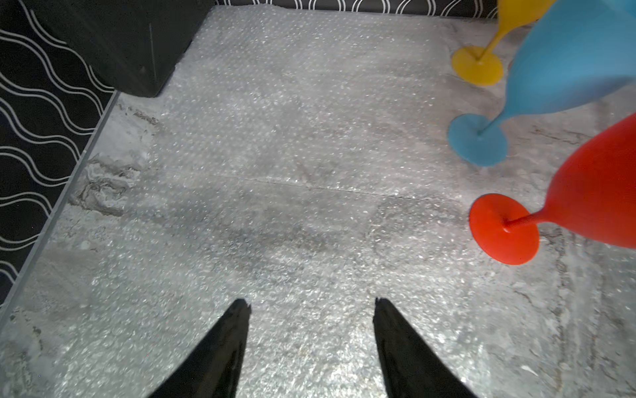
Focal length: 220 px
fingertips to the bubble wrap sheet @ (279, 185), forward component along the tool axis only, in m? 0.190 metres
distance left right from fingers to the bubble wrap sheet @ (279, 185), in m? Left: 0.044 metres
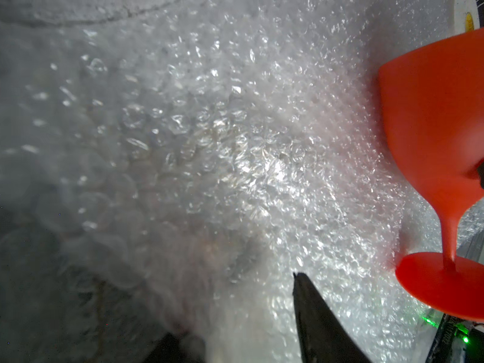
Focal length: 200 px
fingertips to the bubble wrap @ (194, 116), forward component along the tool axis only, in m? 0.029 metres
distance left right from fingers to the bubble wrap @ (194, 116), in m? Left: 0.029 metres
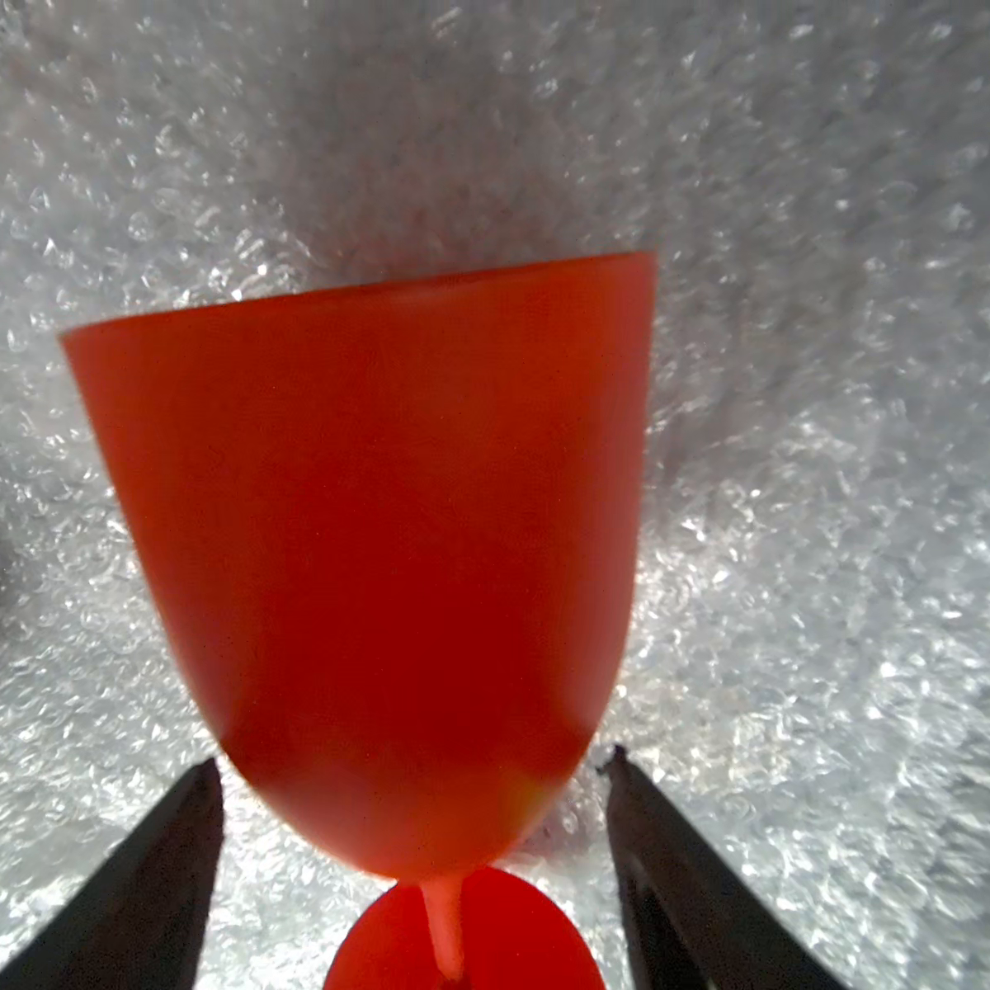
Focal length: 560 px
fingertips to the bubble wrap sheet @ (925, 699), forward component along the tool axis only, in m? 0.037 metres
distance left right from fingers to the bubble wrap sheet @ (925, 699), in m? Right: 0.119 metres
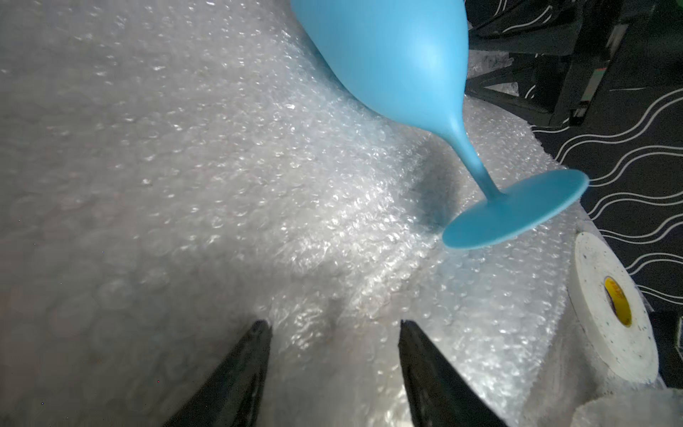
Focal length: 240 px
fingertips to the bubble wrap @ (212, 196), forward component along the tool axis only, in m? 0.032 metres
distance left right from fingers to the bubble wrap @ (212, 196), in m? Left: 0.055 metres
